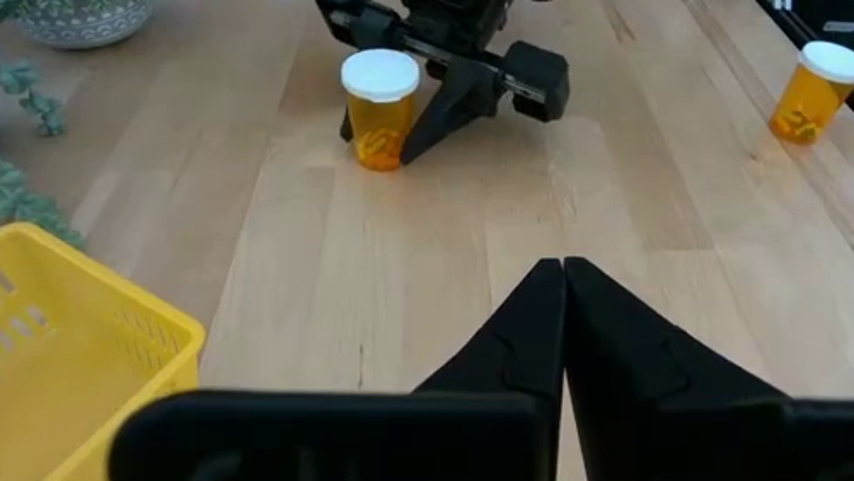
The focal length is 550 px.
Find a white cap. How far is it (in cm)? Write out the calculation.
Position in the image: (380, 72)
Endpoints: (341, 75), (418, 75)
Apparent size = 418 − 341 = 77 px
Actual size ≈ 4.4 cm
Depth = focal length × actual size / apparent size = 550 × 4.4 / 77 = 31.4 cm
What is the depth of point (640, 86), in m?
0.463
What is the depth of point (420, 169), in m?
0.364
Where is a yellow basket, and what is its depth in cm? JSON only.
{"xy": [74, 347], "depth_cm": 25.2}
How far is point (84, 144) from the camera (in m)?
0.349
